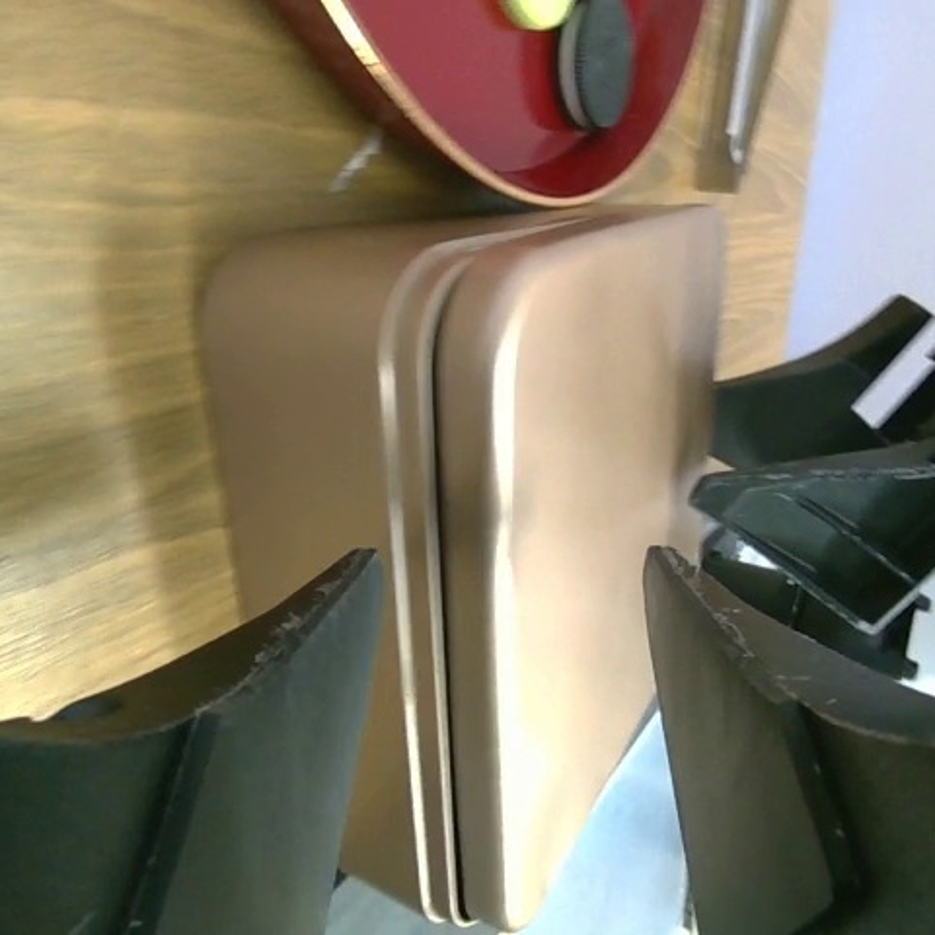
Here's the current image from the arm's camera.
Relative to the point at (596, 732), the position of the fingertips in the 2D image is higher.
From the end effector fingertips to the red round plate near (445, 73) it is 151 millimetres.
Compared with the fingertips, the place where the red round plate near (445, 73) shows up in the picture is higher.
